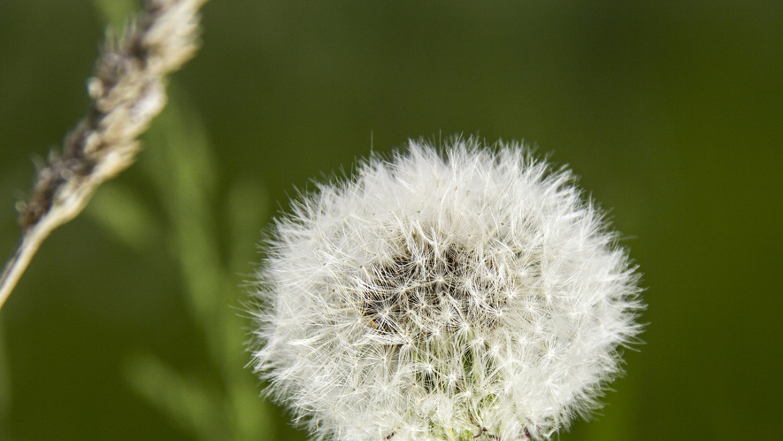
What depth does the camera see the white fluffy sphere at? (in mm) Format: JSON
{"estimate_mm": 100}
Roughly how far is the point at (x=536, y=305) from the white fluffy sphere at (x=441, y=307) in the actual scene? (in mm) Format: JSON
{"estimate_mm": 11}
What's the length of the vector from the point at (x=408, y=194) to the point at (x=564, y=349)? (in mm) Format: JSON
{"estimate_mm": 26}
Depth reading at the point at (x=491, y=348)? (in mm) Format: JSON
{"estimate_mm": 100}
